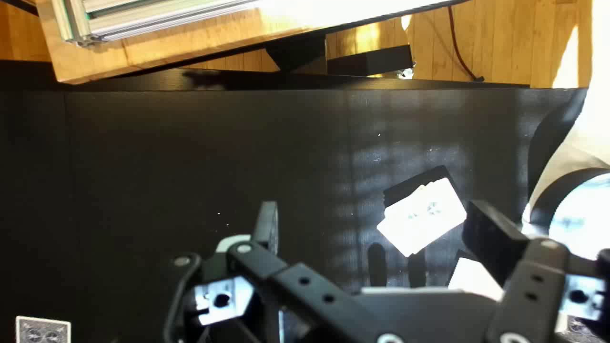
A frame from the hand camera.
how far away is the surface at (510, 192) from the camera in this shot
0.480 meters.
What is the depth separation between the surface at (103, 23) and the surface at (451, 42), the farther of the two?
Depth difference is 0.727 meters.
How much distance separates the camera from the surface at (6, 151)?
I'd estimate 0.528 meters.
Say the depth of the surface at (452, 239).
Its depth is about 0.496 meters.
Compute the depth of the surface at (553, 145) in camera coordinates.
0.465 meters or so.
